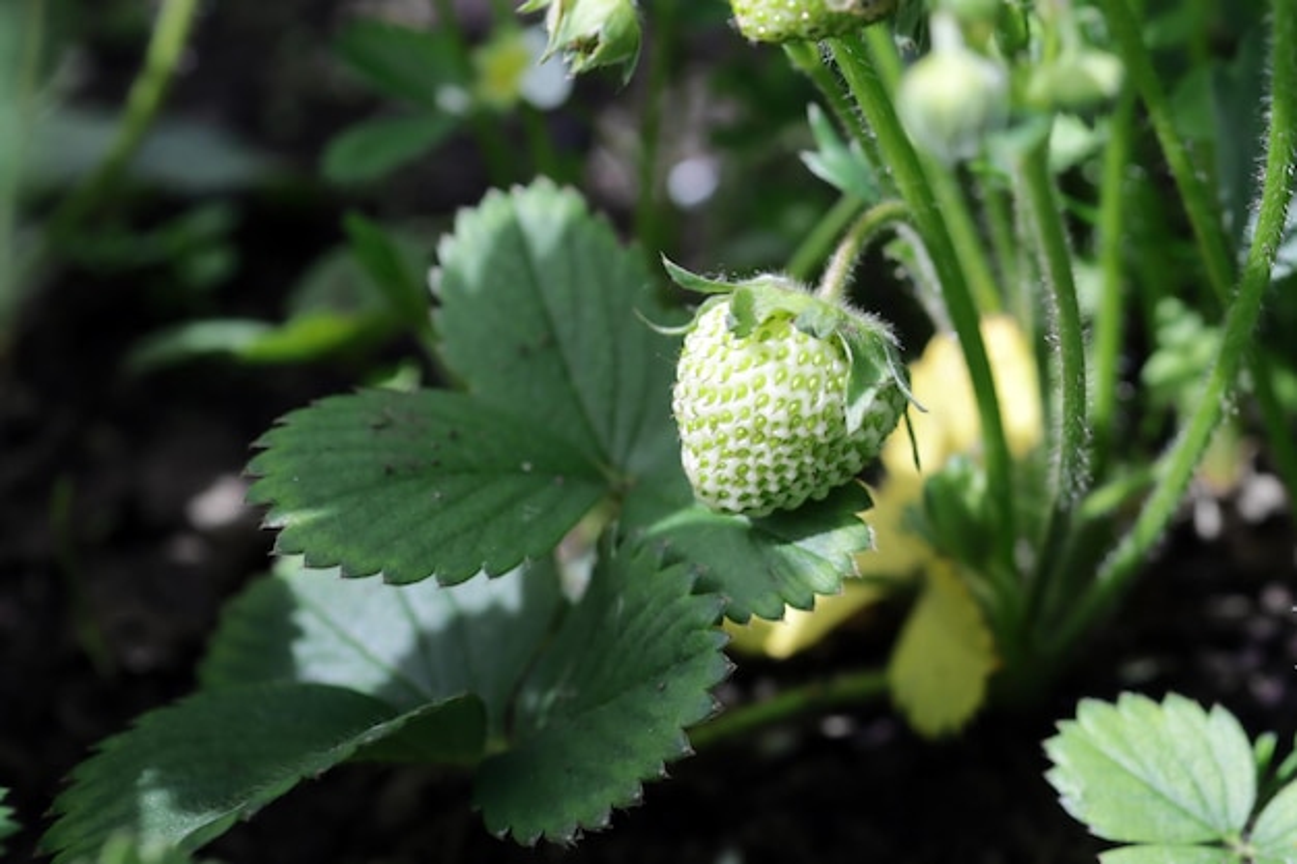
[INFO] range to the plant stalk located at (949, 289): 32.3 cm.
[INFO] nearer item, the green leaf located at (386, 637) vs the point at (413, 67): The green leaf located at (386, 637).
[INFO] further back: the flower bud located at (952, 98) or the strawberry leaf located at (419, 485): The strawberry leaf.
